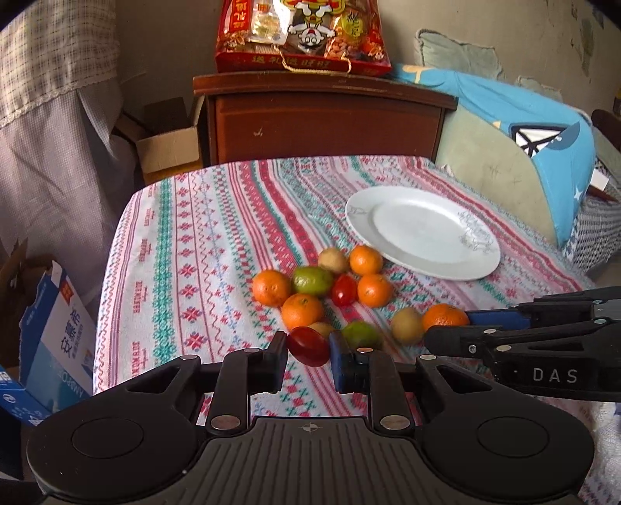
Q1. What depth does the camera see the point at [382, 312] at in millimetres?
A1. ~243 mm

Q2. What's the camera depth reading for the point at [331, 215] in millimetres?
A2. ~354 mm

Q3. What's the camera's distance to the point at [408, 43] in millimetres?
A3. ~693 mm

